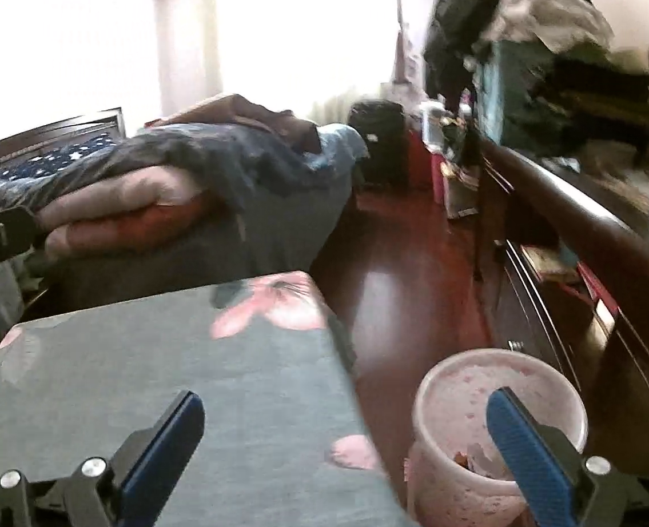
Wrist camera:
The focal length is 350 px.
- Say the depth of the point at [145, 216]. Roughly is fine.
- ~66 cm.
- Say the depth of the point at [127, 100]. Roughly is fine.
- ~269 cm.
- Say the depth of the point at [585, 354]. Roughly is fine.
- ~48 cm.
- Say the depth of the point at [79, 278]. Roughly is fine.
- ~78 cm.
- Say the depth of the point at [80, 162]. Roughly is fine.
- ~74 cm.
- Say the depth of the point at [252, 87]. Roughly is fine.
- ~297 cm.
